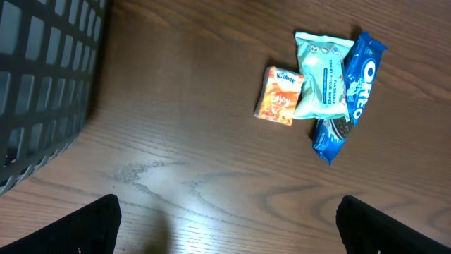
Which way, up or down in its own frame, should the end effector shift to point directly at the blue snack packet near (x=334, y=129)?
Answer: down
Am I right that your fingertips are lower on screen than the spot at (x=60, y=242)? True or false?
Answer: false
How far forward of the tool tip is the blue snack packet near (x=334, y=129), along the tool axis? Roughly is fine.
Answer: 23 cm
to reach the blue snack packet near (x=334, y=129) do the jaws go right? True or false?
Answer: true
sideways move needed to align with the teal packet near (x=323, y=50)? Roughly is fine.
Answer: right by 13 cm
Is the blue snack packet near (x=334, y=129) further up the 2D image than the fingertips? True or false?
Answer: true
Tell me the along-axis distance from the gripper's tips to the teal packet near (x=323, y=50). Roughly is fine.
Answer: 25 cm
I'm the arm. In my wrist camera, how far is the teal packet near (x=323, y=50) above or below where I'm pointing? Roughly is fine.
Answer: up by 3 cm
